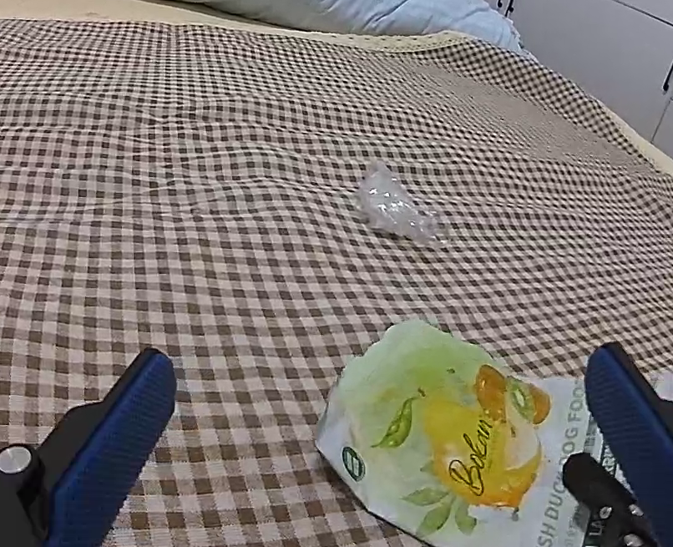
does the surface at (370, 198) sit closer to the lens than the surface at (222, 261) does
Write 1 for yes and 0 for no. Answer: 0
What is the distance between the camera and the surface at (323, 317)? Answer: around 274 mm
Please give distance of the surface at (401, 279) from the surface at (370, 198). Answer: around 100 mm
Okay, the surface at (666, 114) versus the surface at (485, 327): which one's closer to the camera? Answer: the surface at (485, 327)
